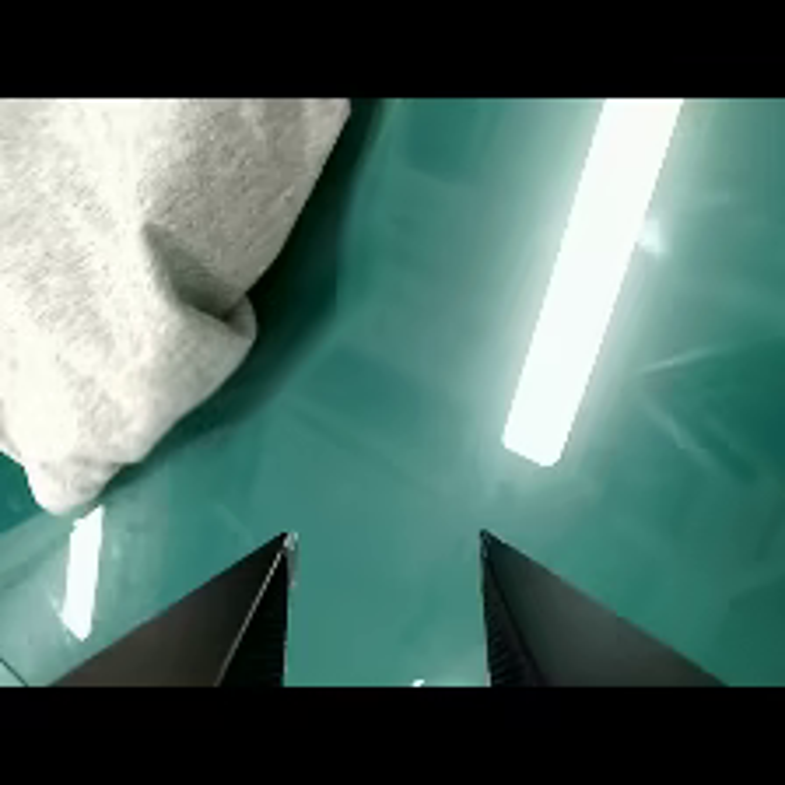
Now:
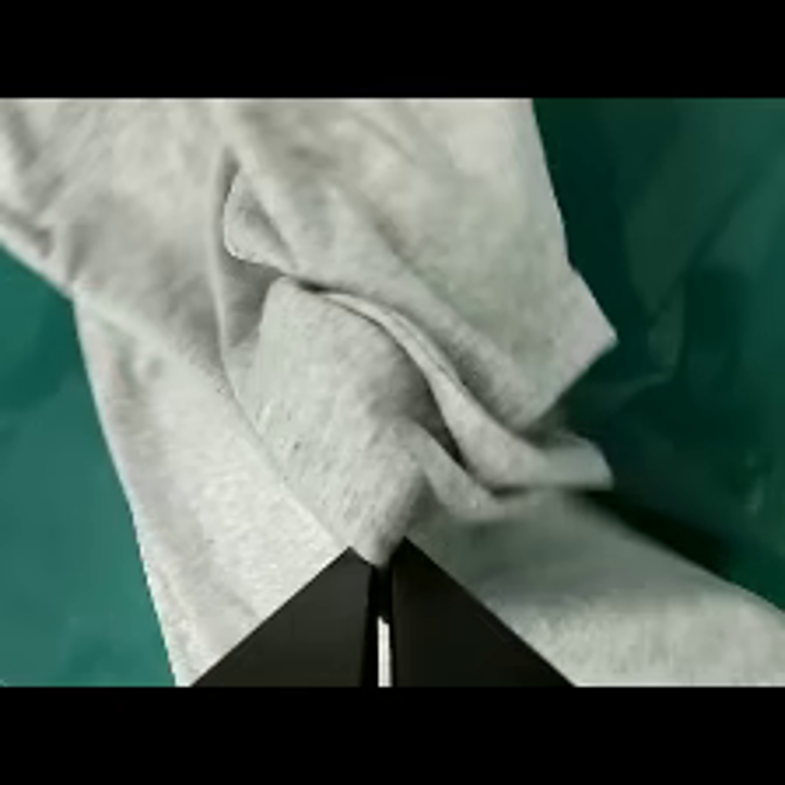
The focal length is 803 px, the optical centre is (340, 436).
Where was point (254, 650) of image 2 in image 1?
on the gripper
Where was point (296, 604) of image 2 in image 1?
on the gripper
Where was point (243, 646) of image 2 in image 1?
on the gripper
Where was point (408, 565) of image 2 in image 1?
on the gripper
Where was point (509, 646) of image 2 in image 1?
on the gripper
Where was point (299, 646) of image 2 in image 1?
on the gripper
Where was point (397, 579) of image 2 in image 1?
on the gripper
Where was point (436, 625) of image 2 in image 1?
on the gripper
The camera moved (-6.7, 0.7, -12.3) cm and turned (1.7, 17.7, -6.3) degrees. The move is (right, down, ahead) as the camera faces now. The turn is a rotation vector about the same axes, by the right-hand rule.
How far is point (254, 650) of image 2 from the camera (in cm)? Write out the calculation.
Same point in image 1: it moves with the camera, so can't triangulate
Depth ≈ 11.3 cm
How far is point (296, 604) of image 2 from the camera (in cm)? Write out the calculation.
Same point in image 1: it moves with the camera, so can't triangulate
Depth ≈ 12.9 cm
